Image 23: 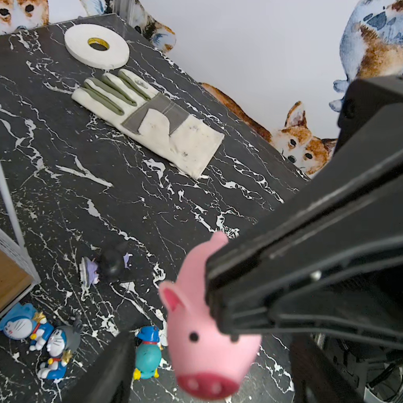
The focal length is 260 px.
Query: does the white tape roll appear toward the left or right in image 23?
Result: left
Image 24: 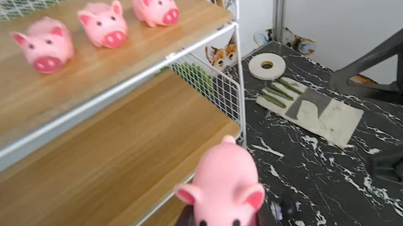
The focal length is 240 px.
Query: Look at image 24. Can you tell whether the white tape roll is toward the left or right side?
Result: right
